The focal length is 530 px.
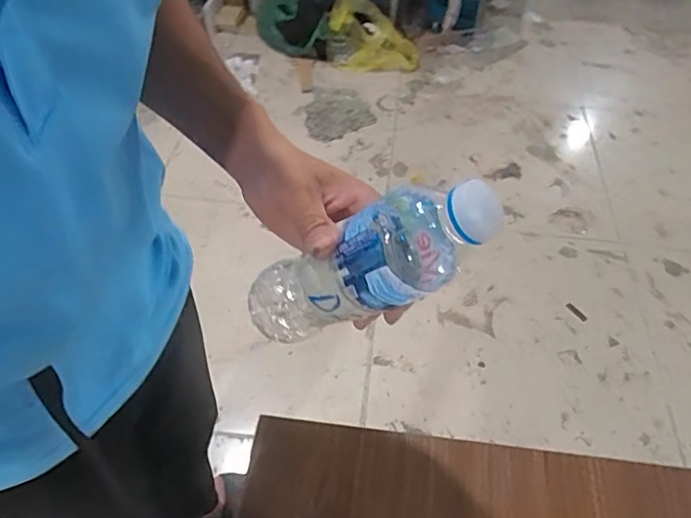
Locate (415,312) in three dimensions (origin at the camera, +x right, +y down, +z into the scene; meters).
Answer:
(0.210, 0.159, 1.574)

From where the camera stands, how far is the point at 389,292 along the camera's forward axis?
0.975 feet

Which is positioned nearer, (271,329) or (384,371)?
(271,329)

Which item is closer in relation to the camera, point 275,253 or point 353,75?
point 275,253

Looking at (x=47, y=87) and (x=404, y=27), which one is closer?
(x=47, y=87)

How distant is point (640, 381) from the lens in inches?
57.04

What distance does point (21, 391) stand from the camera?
0.452 m

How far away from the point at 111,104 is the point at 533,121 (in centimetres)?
200.7

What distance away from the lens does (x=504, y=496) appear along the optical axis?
45.9 cm

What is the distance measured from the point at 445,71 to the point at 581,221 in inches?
35.33

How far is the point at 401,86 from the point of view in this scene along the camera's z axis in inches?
87.32

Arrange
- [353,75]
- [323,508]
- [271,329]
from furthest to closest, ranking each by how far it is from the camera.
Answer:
[353,75], [323,508], [271,329]

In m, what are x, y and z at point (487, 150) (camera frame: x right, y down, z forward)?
(0.539, -0.412, 1.987)

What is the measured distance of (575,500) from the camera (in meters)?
0.458

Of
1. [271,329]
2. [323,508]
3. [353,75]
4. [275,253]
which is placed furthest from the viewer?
[353,75]

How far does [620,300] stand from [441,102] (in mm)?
1048

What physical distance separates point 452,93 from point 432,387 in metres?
1.264

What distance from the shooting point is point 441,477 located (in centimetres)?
46.8

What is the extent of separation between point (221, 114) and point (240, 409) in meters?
1.121

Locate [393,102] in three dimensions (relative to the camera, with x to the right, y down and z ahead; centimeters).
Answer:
(20.0, -64.5, 217.9)

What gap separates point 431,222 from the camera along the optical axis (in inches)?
12.97

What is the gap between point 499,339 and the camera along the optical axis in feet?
5.036

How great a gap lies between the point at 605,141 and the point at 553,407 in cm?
116.3
